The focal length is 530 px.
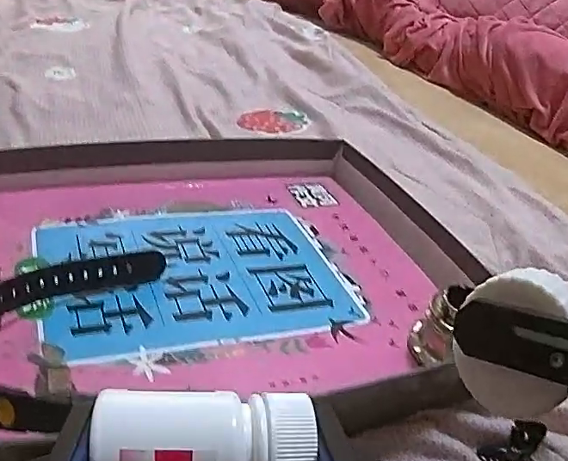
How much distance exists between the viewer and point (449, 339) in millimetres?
252

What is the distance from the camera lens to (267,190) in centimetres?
38.7

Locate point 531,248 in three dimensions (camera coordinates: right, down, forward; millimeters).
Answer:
(205, 11, 402)

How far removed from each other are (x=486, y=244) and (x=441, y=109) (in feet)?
1.29

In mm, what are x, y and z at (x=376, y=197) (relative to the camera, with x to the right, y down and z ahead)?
(68, -25, 384)

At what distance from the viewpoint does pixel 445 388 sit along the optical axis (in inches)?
9.16

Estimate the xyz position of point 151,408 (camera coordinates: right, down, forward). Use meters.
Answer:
(-0.026, 0.036, 0.100)

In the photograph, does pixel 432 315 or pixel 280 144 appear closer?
pixel 432 315

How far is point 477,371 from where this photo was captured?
170 mm

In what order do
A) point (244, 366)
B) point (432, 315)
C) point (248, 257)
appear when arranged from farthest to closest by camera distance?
point (248, 257) > point (432, 315) > point (244, 366)

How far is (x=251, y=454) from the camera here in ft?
0.33

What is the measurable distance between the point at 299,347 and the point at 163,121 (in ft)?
0.94

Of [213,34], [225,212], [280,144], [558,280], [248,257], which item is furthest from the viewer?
[213,34]

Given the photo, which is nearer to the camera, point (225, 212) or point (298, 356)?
point (298, 356)

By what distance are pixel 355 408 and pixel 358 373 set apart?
40mm

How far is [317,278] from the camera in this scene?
0.31 m

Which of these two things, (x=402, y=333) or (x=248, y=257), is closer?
(x=402, y=333)

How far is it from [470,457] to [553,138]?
26.70 inches

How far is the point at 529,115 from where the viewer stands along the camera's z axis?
77.8 centimetres

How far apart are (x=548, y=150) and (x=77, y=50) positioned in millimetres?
676

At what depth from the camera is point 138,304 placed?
10.00 inches

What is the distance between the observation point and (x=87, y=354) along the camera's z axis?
0.22 metres

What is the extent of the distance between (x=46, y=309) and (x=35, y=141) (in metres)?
0.22
